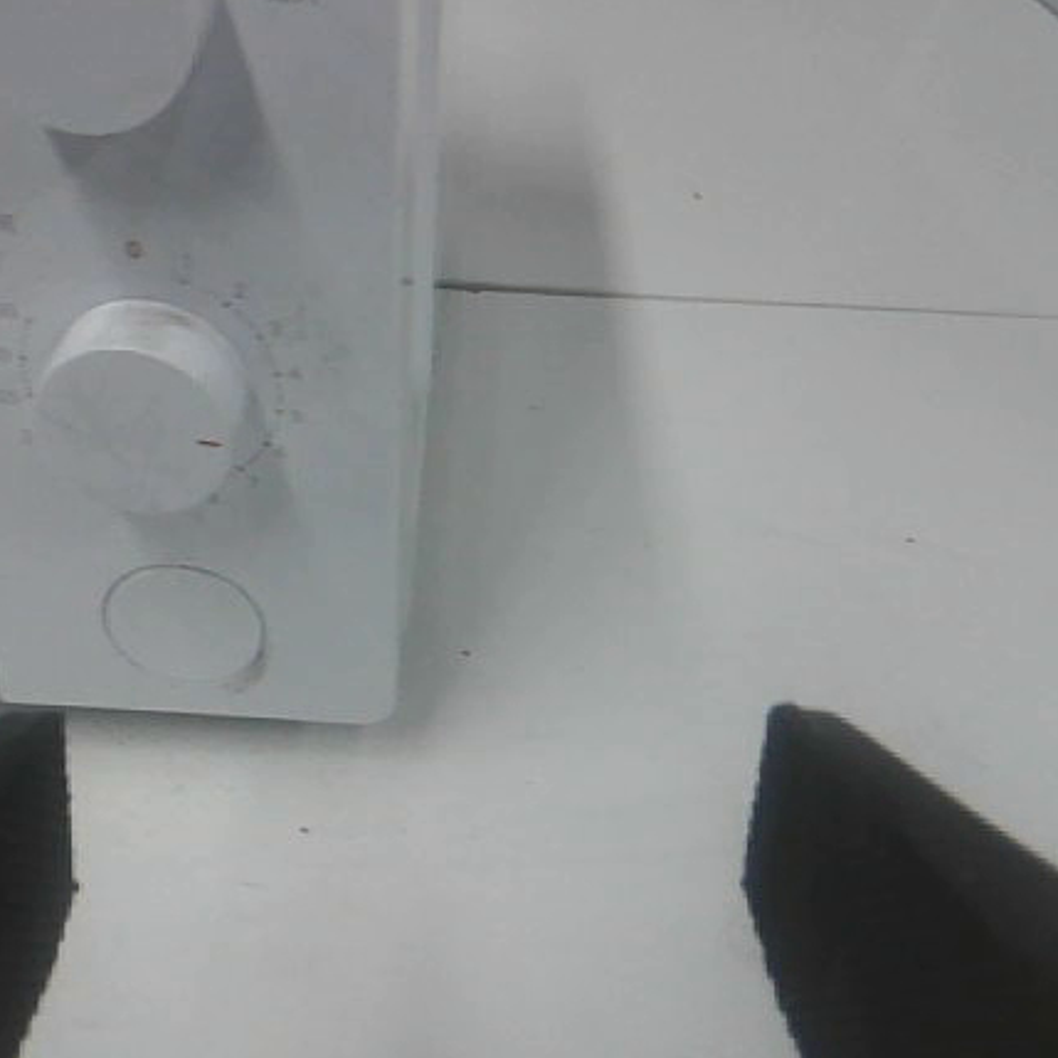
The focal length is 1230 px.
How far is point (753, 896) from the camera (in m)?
0.12
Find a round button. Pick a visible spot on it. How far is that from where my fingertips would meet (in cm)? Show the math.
Where the fingertips would meet: pixel (408, 799), depth ≈ 12.0 cm
Round button: pixel (186, 627), depth ≈ 27.2 cm
Forward = object depth − fingertip depth = 27.2 − 12.0 = 15.2 cm
Right of the fingertips ≈ -4.9 cm
Down from the fingertips ≈ 0.1 cm
Straight-line distance = √(forward² + right² + down²) = √(15.2² + (-4.9)² + 0.1²) = 16.0 cm
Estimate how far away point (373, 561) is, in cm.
25.8
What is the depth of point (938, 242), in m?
0.55
